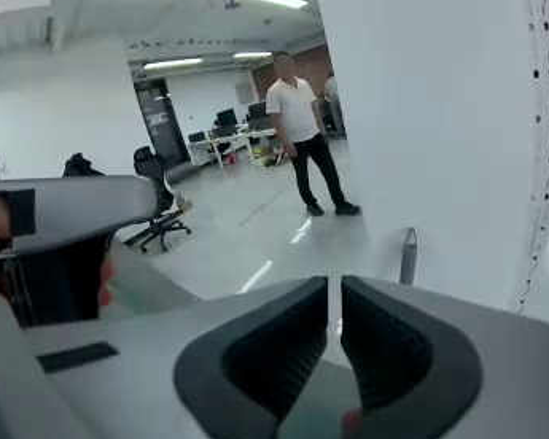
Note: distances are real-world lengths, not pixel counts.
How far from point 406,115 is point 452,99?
52 millimetres

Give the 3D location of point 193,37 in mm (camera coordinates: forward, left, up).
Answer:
(3755, 1741, 3319)

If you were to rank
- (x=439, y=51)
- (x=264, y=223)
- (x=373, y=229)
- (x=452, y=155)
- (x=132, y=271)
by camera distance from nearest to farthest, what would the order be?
(x=439, y=51) → (x=452, y=155) → (x=373, y=229) → (x=132, y=271) → (x=264, y=223)

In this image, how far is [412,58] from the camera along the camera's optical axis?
17.3 cm

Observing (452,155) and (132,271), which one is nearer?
(452,155)

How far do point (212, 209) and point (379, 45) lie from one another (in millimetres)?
3762

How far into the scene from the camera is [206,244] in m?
2.925

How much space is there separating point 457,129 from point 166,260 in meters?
3.054

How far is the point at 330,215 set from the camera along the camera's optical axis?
266.3 centimetres

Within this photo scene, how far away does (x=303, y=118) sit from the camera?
206.8 centimetres

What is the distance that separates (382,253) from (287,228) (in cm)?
236.8

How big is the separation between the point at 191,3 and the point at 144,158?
202.4cm

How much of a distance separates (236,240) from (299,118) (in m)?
1.517

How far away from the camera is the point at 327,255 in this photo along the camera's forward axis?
212.1cm

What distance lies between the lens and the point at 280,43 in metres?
5.256

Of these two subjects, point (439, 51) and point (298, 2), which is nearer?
point (439, 51)

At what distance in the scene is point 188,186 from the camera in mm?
5282

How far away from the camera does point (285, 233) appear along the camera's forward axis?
2643 mm

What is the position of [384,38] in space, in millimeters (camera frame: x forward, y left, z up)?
(179, -106, 181)

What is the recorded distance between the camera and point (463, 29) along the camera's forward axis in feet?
0.419

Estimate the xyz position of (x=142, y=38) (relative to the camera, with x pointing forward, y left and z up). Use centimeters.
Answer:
(315.6, 237.7, 277.8)

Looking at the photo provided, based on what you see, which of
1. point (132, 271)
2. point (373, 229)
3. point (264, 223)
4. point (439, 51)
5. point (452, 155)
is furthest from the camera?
point (264, 223)

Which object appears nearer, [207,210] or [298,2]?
[298,2]
